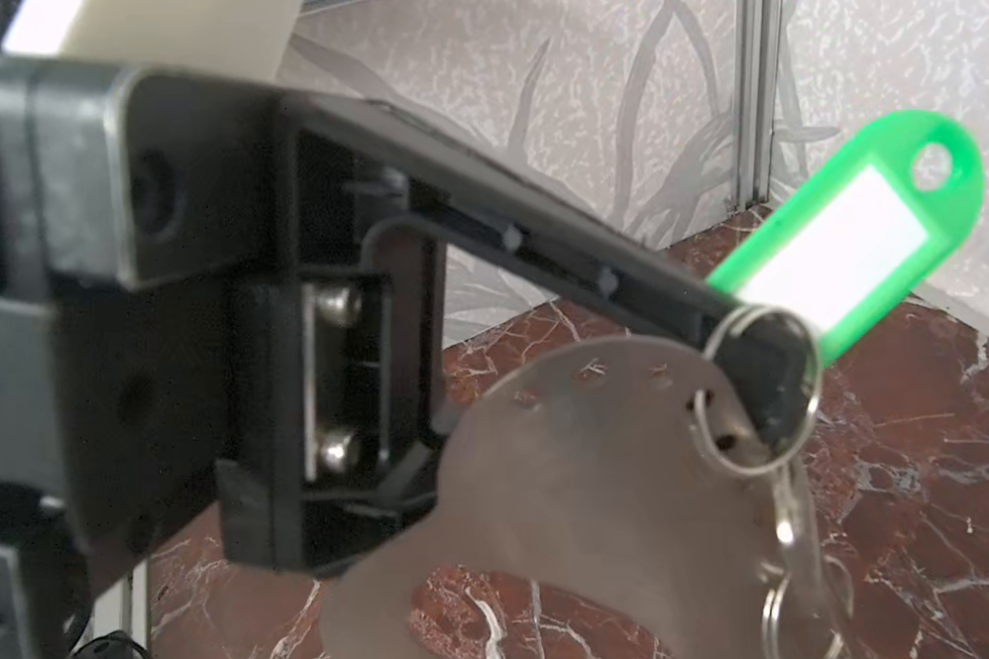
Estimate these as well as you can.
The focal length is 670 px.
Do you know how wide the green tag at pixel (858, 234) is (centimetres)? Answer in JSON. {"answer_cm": 2.1}
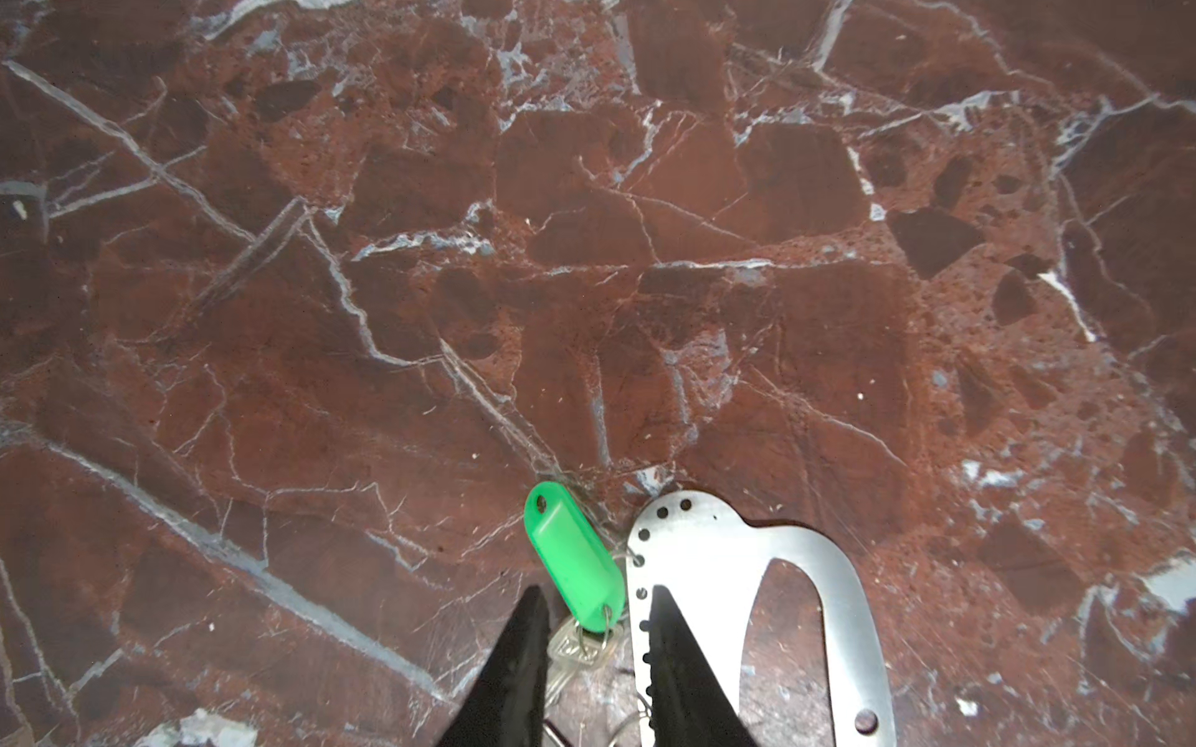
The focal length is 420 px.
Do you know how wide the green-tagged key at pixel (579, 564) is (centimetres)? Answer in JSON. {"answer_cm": 1.9}
